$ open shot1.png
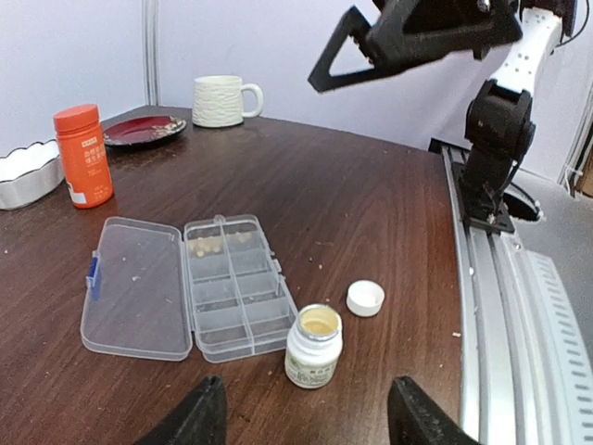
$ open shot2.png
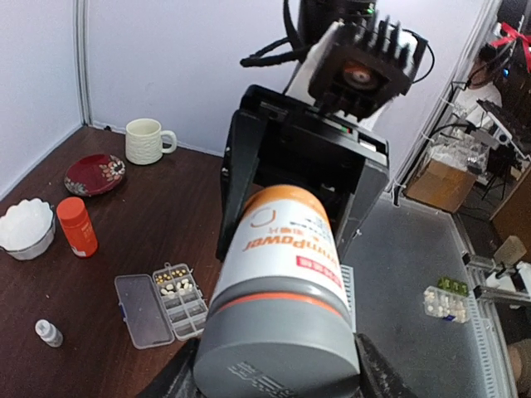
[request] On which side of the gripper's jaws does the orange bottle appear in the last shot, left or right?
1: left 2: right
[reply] 1: left
